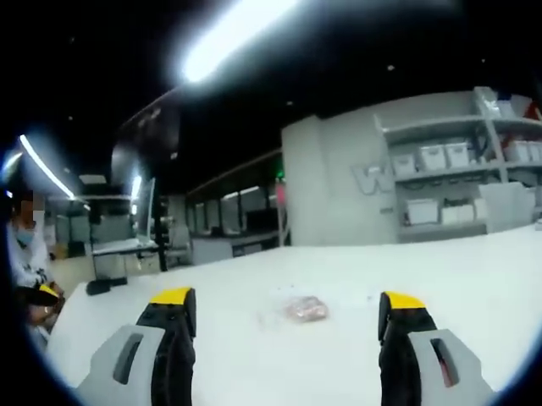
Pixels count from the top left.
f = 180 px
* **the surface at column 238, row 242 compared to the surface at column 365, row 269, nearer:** surface at column 365, row 269
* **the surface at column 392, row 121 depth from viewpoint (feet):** 6.8
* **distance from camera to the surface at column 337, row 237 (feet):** 8.4
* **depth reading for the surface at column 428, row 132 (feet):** 4.9
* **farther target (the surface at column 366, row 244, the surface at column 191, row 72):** surface at column 366, row 244
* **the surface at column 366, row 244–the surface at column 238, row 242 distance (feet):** 5.8
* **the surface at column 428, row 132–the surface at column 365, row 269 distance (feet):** 7.0
